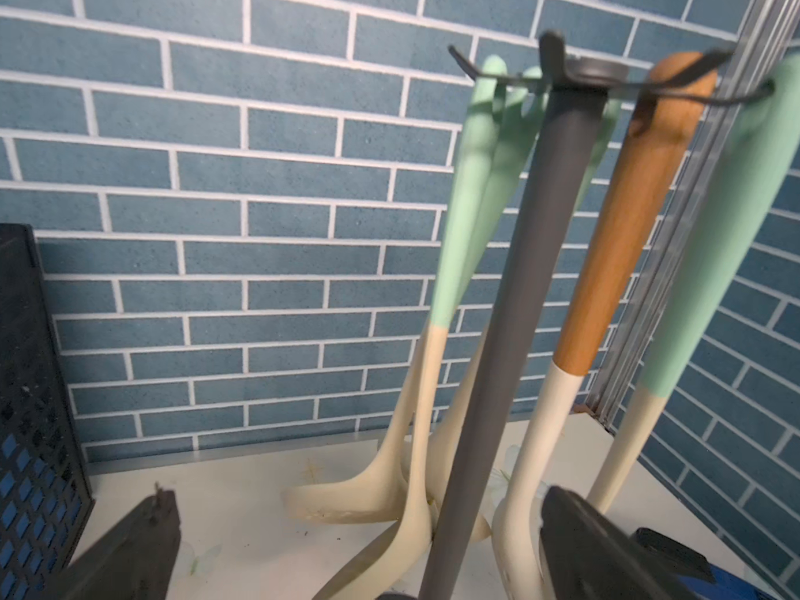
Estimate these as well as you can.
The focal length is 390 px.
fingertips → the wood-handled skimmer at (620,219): 5.3 in
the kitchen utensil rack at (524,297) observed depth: 6.0 in
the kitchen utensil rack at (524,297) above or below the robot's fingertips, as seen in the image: above
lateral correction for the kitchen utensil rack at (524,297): right
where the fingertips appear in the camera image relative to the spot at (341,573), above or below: above
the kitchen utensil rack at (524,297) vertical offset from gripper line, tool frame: 0.5 in up
